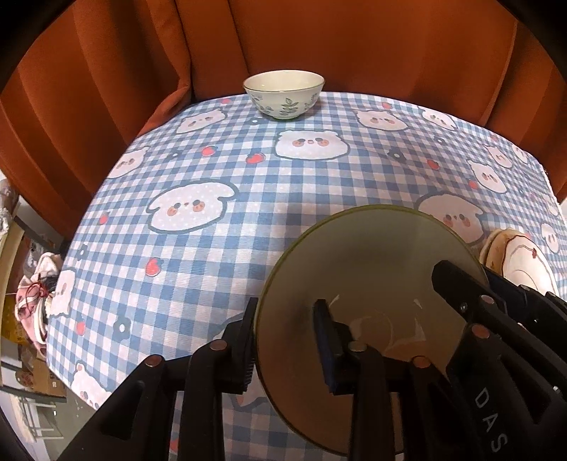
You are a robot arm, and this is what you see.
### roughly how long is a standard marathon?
About 42.2 km, or 26.2 miles.

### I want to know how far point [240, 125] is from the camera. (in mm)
321mm

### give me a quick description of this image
A black gripper holds a round olive-coloured dish over a table with a blue and white checked cartoon cloth, with a small patterned bowl at the far edge and orange-brown curtains behind.

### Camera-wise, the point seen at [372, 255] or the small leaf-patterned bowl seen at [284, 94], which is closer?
the point seen at [372, 255]

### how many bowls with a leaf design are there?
Just one.

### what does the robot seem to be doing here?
It seems to be picking up or moving a round dish at a table.

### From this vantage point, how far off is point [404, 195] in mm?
230mm

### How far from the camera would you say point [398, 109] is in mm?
348mm

